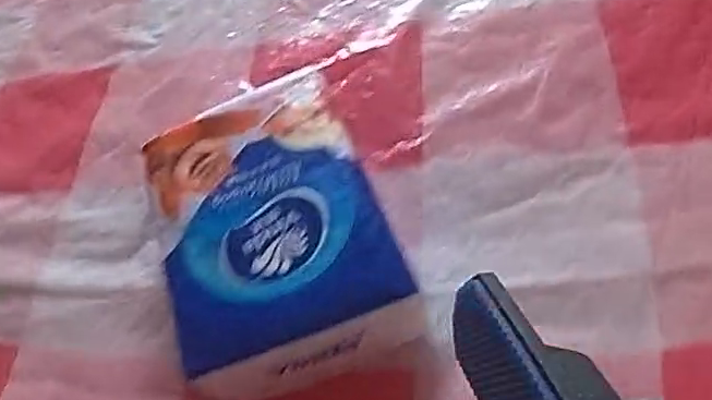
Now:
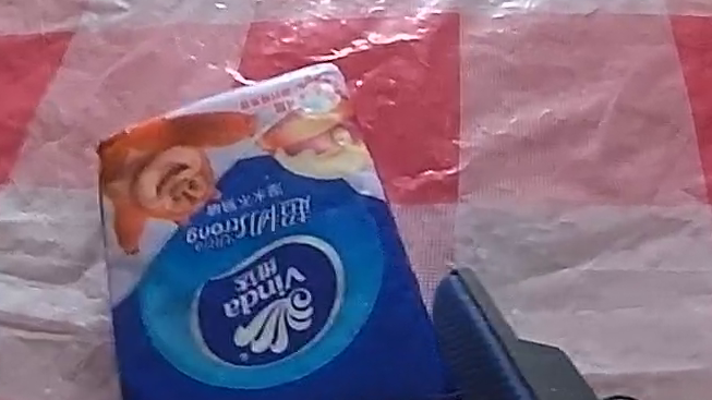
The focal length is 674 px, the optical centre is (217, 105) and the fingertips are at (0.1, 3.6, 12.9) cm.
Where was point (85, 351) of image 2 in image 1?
[145, 306]
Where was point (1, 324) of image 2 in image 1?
[74, 297]
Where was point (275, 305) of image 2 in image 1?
[279, 240]
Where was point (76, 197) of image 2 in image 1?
[129, 193]
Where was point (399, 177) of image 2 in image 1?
[376, 150]
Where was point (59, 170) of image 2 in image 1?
[113, 175]
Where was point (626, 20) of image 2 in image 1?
[558, 7]
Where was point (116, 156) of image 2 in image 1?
[157, 152]
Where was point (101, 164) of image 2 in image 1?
[146, 161]
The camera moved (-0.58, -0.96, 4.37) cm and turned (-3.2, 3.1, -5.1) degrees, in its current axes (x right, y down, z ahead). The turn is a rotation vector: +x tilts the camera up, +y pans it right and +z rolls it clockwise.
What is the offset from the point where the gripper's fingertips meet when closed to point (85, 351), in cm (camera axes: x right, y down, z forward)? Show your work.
Same point in image 1: (145, 306)
Lens distortion: noticeable, but triangulation still works here
Corrected for the turn = (145, 306) rotated by (3.2, -3.1, 5.1) degrees = (93, 258)
Parallax in y = 258 - 351 = -93 px
Pixels from centre = 258 - 105 = 153 px
Depth = (focal length · move down - pixels from centre · move ahead) / parallax = (674 · (-0.96) - 153 · 4.37) / (-93) = (-647.04 - 668.61) / (-93) = -1315.65 / (-93) = 14.1 cm
Right of the camera ≈ -3.0 cm
Down from the camera ≈ 5.5 cm
From the fingertips = (right, down, depth) - fingertips = (-3.0, 5.5, 14.1) - (0.1, 3.6, 12.9) = (-3.1, 1.9, 1.2) cm
Between the fingers? no
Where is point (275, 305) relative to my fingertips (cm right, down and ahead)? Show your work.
Same point in image 1: (279, 240)
Lens distortion: small
Corrected for the turn = (279, 240) rotated by (3.2, -3.1, 5.1) degrees = (232, 204)
Parallax in y = 204 - 305 = -101 px
Pixels from centre = 204 - 105 = 99 px
Depth = (focal length · move down - pixels from centre · move ahead) / parallax = (674 · (-0.96) - 99 · 4.37) / (-101) = (-647.04 - 432.63) / (-101) = -1079.67 / (-101) = 10.7 cm
Right of the camera = (x - centre x) · depth / focal length = (275 - 217) · 10.7 / 674 = 0.9 cm
Down from the camera = (y - centre y) · depth / focal length = (305 - 105) · 10.7 / 674 = 3.2 cm
From the fingertips = (right, down, depth) - fingertips = (0.9, 3.2, 10.7) - (0.1, 3.6, 12.9) = (0.8, -0.4, -2.2) cm
Between the fingers? yes
